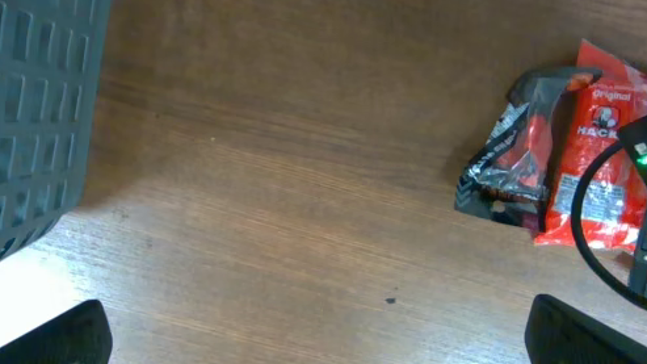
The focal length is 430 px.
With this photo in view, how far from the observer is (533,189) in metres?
0.335

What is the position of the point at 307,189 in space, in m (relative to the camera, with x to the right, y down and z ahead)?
(-0.013, 0.007, 0.364)

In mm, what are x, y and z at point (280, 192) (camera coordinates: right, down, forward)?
(-37, 9, 366)

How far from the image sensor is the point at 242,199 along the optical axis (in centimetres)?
36.7

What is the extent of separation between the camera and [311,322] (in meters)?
0.378

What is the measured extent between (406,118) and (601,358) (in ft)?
0.966

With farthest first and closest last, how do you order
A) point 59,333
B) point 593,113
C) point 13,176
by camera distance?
1. point 593,113
2. point 13,176
3. point 59,333

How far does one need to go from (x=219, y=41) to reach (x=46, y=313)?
29.1cm

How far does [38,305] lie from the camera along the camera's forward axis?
1.267 ft

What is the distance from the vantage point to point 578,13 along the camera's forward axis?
0.340m

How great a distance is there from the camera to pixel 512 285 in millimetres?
367

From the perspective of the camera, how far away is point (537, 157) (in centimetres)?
32.6

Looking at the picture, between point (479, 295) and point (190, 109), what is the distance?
0.294m

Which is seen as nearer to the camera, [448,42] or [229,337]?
[448,42]

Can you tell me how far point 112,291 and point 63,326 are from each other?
0.341 meters

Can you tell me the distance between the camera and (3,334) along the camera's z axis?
0.391 metres

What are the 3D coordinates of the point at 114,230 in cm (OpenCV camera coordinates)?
(-18.4, 4.3, 37.5)

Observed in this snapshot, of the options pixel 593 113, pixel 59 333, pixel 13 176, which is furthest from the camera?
pixel 593 113

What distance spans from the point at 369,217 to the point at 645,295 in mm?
193

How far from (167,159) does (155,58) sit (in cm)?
8.6

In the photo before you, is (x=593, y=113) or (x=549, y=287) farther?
(x=549, y=287)

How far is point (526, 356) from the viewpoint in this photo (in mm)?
373

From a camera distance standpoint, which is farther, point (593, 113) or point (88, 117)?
point (88, 117)
